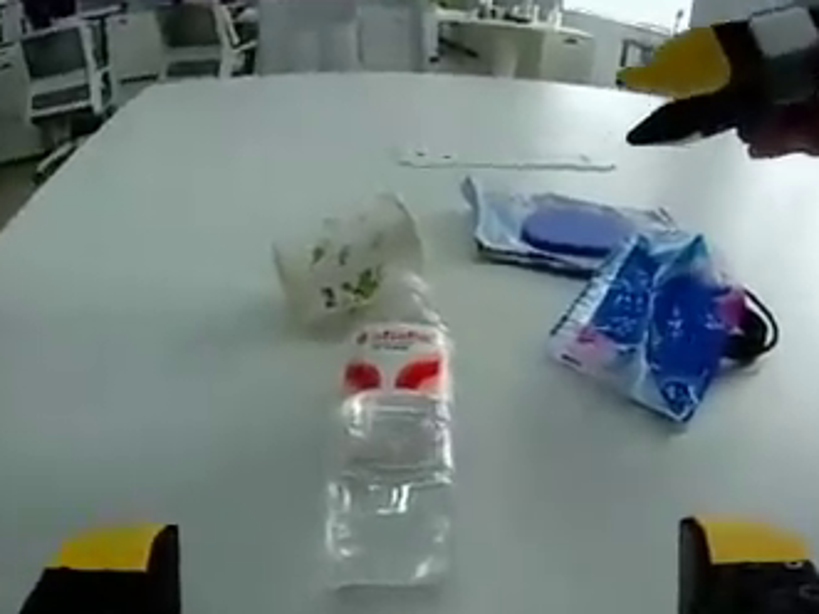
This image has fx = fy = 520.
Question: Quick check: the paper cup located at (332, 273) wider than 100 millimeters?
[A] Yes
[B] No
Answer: B

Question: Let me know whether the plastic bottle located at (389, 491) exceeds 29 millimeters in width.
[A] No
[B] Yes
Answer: B

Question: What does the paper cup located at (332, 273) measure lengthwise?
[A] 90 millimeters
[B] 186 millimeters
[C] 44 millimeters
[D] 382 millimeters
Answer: A

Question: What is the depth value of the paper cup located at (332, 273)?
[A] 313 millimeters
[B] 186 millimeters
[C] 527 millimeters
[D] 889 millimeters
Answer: A

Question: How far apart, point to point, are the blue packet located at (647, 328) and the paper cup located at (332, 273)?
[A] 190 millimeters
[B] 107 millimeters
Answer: A

